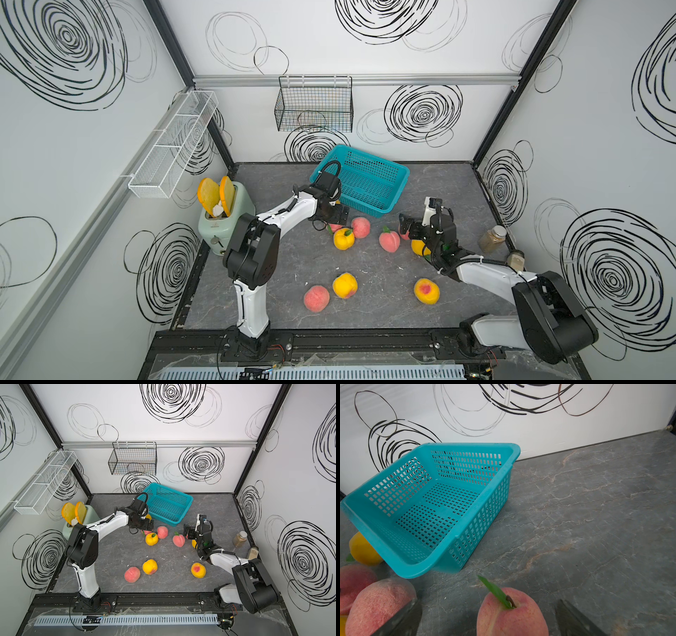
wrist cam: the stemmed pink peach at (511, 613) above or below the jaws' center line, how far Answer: 5.5 cm down
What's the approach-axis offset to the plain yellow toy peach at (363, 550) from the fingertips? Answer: roughly 14.8 cm
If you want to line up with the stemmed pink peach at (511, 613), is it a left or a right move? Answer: right
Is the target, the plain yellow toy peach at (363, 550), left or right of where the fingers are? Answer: left
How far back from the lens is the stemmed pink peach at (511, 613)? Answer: roughly 13.4 cm
